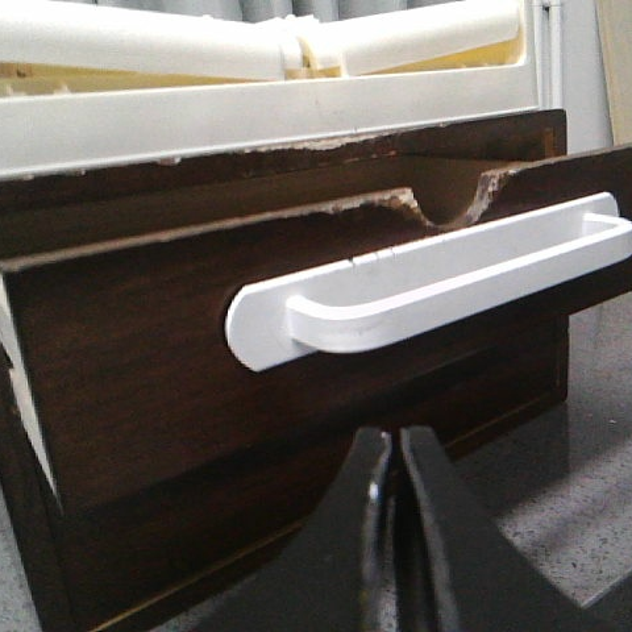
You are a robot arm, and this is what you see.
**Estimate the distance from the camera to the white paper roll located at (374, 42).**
0.330 m

